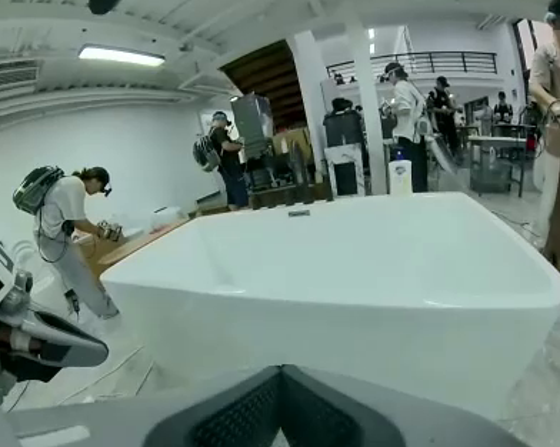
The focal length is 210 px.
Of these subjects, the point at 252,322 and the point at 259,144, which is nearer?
the point at 252,322

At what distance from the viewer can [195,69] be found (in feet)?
11.087

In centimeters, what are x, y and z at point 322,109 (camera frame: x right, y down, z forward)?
(77.0, -216.1, 390.1)

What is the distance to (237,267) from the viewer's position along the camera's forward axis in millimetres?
1234

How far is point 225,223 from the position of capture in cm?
121.6

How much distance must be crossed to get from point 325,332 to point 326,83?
497.7cm

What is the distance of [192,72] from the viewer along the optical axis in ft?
11.217

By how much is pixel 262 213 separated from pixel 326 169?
101.41 inches

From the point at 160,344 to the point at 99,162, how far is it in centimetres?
333.9

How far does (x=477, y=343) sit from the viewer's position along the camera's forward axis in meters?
0.240

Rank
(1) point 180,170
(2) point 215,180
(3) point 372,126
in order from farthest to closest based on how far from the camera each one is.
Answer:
(2) point 215,180
(1) point 180,170
(3) point 372,126

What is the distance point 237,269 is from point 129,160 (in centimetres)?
329.4

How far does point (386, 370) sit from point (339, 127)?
11.022 ft

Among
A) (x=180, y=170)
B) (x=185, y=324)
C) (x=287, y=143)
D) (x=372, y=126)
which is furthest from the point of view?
(x=180, y=170)

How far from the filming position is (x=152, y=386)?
31.08 inches

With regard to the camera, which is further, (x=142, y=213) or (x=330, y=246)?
(x=142, y=213)

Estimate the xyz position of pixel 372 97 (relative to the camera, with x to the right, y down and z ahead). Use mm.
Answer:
(1176, -1679, 2587)

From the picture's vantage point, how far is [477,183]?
2444mm

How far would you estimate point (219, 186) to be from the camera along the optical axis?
5188mm

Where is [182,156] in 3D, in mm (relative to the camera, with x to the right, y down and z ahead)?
(-1999, -1424, 4278)

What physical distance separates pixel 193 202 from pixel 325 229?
4101 millimetres

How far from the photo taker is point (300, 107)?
453.6cm

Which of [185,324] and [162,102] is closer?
[185,324]
